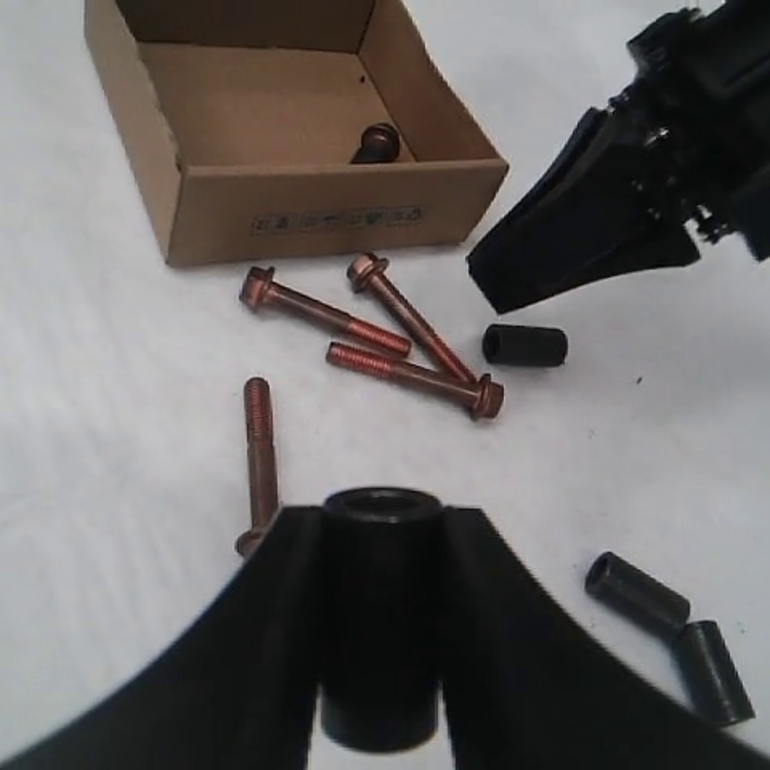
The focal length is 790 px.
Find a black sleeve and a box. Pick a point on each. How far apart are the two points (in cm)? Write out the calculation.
Black sleeve: pixel (382, 640), depth: about 10.5 cm
Box: pixel (328, 210), depth: about 33.0 cm
Gap in the image plane: about 9.9 cm
Depth gap = 33.0 - 10.5 = 22.5 cm
Total distance = sqrt(gap in the image plane^2 + depth gap^2) = sqrt(9.9^2 + 22.5^2) = 24.6 cm
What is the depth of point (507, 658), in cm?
7.7
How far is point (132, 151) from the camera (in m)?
0.341
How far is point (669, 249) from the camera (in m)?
0.268
